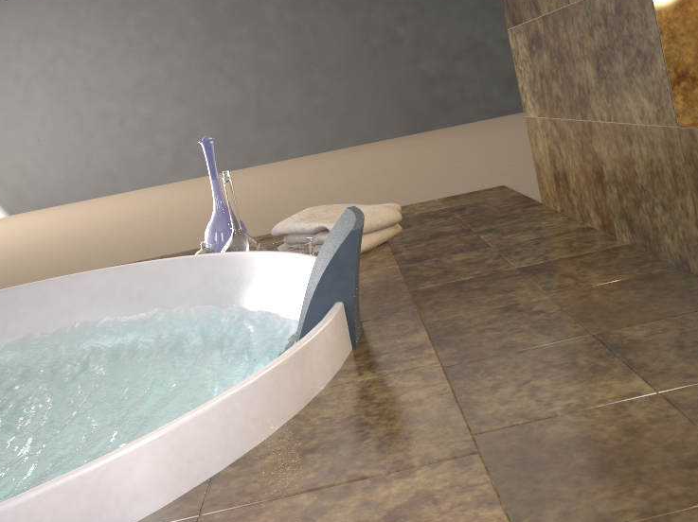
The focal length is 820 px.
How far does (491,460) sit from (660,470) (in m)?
0.24

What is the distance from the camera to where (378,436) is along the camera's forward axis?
1.14m

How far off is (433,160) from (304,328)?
4.58m

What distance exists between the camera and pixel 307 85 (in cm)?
941

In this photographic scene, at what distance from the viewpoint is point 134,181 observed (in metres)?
9.57

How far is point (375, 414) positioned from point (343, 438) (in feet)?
0.24

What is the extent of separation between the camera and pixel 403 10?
30.4 ft

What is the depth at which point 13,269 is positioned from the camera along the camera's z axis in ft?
15.4

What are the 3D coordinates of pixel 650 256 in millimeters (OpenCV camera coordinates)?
(795, -11, 2180)

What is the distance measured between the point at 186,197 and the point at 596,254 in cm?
533

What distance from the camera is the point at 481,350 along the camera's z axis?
1760 millimetres

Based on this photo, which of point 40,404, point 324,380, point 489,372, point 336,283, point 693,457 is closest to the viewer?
point 693,457

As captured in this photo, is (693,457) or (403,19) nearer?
(693,457)

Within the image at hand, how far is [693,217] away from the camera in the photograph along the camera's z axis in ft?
6.10

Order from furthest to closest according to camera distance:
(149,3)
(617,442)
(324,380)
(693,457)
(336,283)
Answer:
(149,3), (336,283), (324,380), (617,442), (693,457)

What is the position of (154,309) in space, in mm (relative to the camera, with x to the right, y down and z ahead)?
(-542, 128, 2391)

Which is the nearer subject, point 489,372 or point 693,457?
point 693,457

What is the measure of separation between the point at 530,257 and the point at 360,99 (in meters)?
7.27

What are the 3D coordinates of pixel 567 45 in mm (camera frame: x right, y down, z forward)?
(679, -657, 2443)

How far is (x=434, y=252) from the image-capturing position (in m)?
2.81

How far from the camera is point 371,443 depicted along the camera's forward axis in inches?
44.2

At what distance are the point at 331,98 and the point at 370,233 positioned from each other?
7.24 m

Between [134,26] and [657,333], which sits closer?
[657,333]
